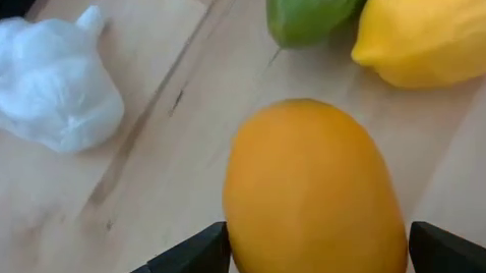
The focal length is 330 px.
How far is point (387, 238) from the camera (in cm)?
9.3
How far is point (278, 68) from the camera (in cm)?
15.3
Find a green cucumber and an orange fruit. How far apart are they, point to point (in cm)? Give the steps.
Green cucumber: pixel (307, 15), depth ≈ 11.7 cm
Orange fruit: pixel (311, 224), depth ≈ 8.6 cm
Difference in the image plane ≈ 7.0 cm
Depth difference = 11.7 - 8.6 = 3.1 cm
Straight-line distance = sqrt(difference in the image plane^2 + depth difference^2) = sqrt(7.0^2 + 3.1^2) = 7.7 cm
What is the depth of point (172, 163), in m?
0.15
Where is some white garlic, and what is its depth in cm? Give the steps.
Location: (37, 77)
Edges: (30, 23), (50, 148)
Apparent size = sqrt((50 - 30)^2 + (148 - 23)^2) = 127 px
True size ≈ 4.9 cm
Distance from the camera = focal length * true size / apparent size = 330 * 4.9 / 127 = 12.7 cm
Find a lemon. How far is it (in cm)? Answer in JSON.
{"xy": [439, 36], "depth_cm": 10.4}
